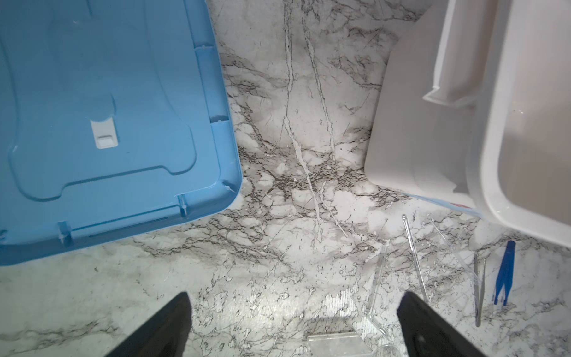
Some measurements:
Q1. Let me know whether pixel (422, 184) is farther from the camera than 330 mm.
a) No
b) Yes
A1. a

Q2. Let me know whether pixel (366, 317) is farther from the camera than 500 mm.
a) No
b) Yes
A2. a

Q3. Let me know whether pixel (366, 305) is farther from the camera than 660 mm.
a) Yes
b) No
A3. b

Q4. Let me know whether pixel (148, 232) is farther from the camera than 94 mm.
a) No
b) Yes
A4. b

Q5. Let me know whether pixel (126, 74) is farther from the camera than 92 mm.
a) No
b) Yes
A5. b

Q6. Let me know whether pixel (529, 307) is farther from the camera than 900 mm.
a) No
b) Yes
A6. a

